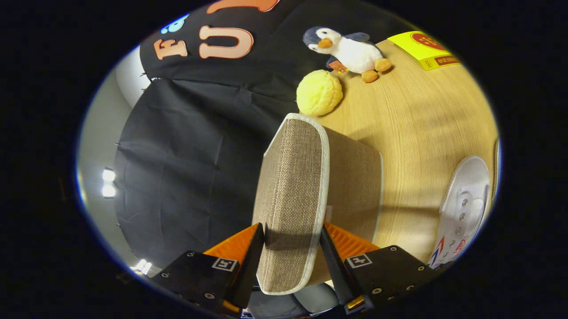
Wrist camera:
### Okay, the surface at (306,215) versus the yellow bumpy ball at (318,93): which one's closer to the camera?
surface at (306,215)

